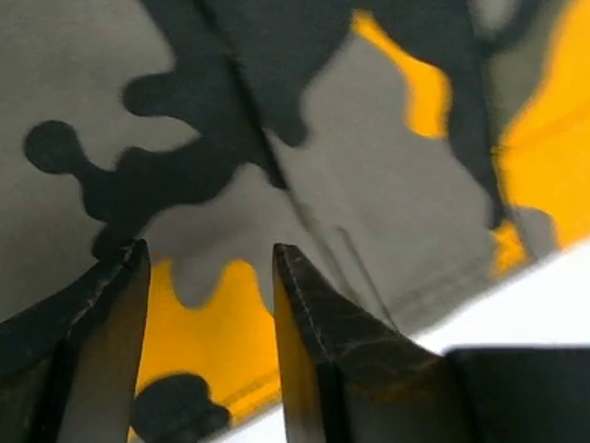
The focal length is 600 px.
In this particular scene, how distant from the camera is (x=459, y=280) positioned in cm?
20.5

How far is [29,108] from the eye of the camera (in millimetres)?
132

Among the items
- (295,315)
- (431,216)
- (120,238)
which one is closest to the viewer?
(295,315)

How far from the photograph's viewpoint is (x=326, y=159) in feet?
0.531

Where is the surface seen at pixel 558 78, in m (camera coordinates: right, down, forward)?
(0.073, -0.040, 0.173)

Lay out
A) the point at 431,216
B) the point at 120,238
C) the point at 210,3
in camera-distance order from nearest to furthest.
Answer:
the point at 210,3
the point at 120,238
the point at 431,216

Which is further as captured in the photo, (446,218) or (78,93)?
(446,218)

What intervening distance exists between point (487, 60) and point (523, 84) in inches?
0.62

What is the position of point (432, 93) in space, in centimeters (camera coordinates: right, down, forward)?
(3.6, -3.4, 16.1)

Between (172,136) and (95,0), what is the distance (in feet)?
0.124

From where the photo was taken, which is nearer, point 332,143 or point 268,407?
point 332,143

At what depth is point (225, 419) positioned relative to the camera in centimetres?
20.1

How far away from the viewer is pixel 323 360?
0.079m

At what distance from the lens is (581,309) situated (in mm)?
247

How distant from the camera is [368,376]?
0.227 feet

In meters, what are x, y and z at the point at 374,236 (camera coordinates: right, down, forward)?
(0.023, 0.004, 0.182)

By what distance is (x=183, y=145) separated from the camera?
0.151 m

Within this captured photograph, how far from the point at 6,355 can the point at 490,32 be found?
137 mm

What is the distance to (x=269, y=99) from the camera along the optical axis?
0.147 metres

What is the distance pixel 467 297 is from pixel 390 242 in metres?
0.044

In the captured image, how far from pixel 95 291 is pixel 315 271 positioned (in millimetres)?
43

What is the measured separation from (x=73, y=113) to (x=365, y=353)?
0.094m
